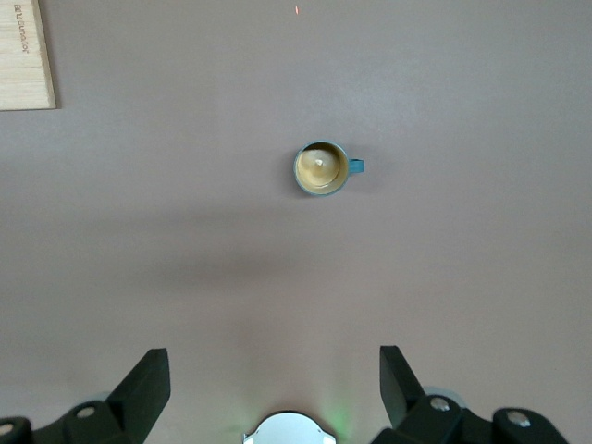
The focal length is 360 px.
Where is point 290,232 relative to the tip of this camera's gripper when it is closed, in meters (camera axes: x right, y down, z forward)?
(-0.003, -0.043, 0.480)

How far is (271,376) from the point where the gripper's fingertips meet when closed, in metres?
0.60

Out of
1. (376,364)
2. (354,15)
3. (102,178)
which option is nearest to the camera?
(354,15)

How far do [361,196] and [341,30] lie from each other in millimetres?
271

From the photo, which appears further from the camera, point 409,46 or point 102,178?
point 102,178

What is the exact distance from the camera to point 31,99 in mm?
595

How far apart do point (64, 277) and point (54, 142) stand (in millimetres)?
250

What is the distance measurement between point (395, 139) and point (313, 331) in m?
0.38

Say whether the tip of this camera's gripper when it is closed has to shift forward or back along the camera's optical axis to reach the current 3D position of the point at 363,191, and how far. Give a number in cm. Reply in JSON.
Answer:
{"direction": "forward", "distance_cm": 46.0}

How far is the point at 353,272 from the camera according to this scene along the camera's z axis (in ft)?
2.15

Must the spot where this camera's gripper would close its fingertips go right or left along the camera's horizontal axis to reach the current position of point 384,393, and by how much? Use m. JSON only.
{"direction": "right", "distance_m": 0.045}

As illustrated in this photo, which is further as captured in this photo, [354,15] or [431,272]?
[431,272]

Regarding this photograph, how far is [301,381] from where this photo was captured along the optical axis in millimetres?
707

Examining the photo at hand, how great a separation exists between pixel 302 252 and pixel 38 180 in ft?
1.62

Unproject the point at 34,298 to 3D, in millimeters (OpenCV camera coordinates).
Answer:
(-511, 145, 687)

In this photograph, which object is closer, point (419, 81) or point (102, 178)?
point (419, 81)

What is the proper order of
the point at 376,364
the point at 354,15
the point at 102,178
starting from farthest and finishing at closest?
the point at 376,364
the point at 102,178
the point at 354,15

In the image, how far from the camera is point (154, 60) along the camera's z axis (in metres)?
0.59

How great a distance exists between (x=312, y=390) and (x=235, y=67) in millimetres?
619

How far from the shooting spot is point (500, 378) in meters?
0.69

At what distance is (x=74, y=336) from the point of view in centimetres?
70.2

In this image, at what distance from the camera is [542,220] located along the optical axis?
2.047 ft

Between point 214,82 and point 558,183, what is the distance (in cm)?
61.0

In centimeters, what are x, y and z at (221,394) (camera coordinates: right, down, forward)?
(-15.5, 34.6, 72.0)

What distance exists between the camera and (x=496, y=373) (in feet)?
2.26

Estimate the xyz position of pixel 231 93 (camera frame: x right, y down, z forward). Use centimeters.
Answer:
(-11.1, -21.6, 59.6)

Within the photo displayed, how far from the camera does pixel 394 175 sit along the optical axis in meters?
0.62
